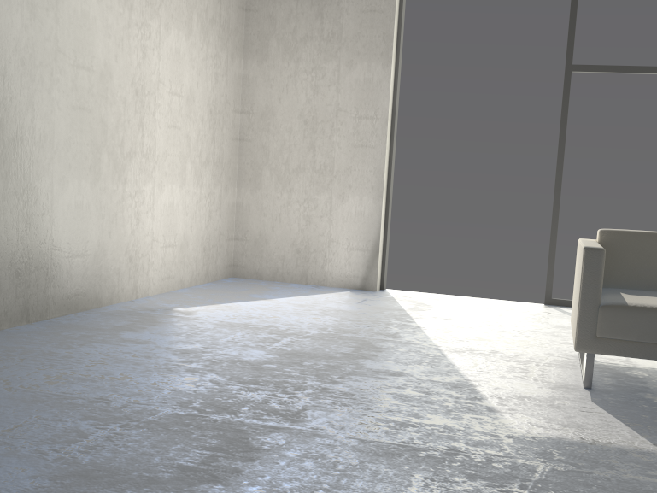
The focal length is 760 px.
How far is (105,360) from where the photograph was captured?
10.3ft

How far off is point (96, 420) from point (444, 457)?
3.53 ft

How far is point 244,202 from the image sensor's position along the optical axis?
19.9ft

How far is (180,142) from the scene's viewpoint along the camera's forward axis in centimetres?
514

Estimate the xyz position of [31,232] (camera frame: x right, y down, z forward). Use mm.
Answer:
(-1451, -66, 3777)

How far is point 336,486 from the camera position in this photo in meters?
1.94

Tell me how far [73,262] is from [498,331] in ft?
7.86

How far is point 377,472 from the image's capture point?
2057 millimetres

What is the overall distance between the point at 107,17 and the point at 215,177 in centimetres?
168

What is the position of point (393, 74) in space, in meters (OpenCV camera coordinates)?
(0.49, -1.30, 5.73)

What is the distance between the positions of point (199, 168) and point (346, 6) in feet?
5.45

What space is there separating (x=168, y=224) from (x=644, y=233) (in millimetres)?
2985

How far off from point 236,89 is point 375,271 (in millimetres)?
1774

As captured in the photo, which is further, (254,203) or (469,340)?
(254,203)

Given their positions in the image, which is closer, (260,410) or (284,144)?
(260,410)

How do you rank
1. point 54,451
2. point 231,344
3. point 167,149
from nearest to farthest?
point 54,451 < point 231,344 < point 167,149

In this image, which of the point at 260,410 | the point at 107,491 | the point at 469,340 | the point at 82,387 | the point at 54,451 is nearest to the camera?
the point at 107,491

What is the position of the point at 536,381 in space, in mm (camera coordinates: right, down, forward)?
(890, 576, 3187)

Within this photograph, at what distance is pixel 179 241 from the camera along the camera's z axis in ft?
17.2

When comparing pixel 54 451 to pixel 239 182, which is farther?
pixel 239 182

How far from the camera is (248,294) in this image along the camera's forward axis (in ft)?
17.2

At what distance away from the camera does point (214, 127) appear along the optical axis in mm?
5623

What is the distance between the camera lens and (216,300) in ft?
16.1
